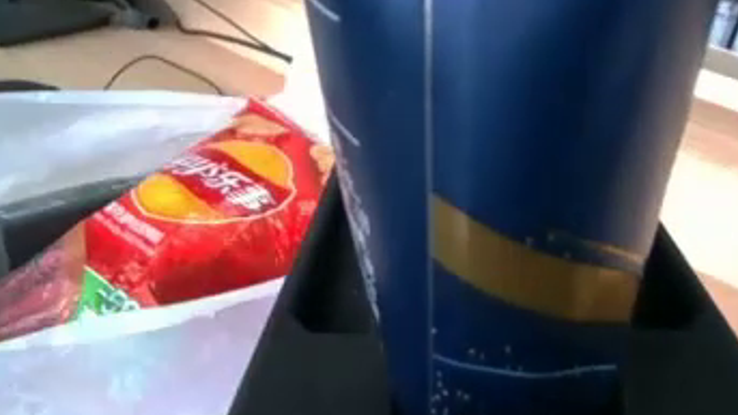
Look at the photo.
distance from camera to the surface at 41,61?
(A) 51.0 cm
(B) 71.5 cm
(B)
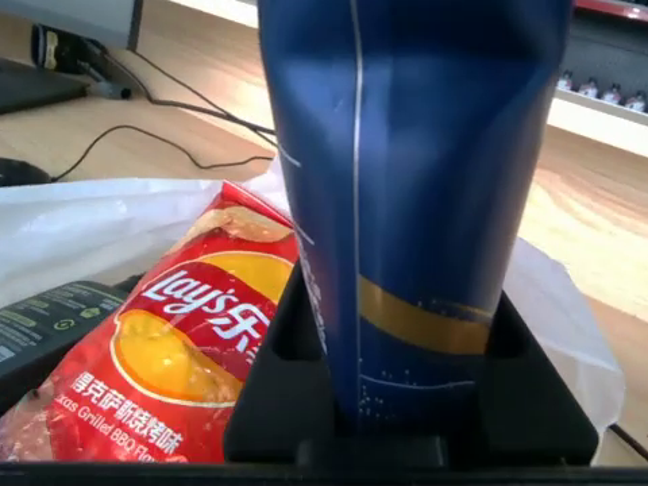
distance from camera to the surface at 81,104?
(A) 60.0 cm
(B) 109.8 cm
(A)
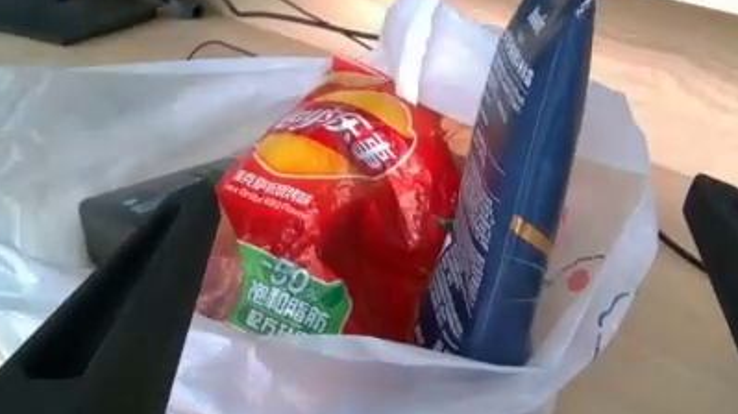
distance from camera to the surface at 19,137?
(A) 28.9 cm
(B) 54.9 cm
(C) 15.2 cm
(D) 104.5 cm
(A)
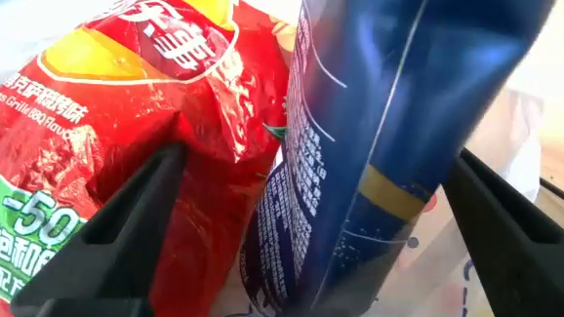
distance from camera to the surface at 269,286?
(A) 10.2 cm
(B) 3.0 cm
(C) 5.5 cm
(A)
